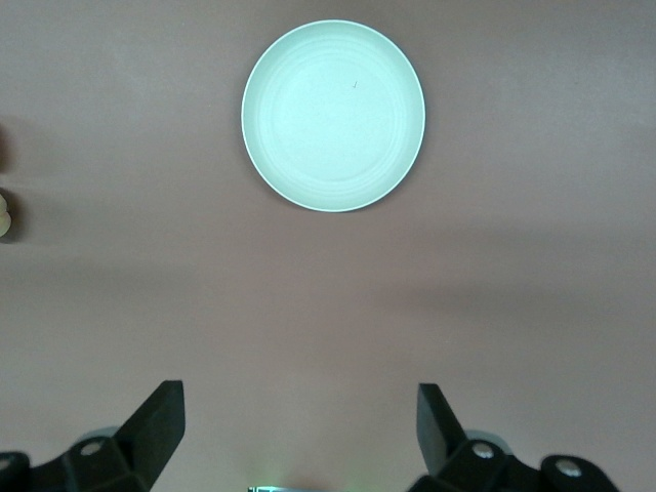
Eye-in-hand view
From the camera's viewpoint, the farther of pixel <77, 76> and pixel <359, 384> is pixel <359, 384>.
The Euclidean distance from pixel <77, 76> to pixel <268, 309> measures 0.39 m.
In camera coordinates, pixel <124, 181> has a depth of 0.54 m.
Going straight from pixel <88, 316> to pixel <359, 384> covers 0.42 m.
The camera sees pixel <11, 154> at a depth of 0.53 m.
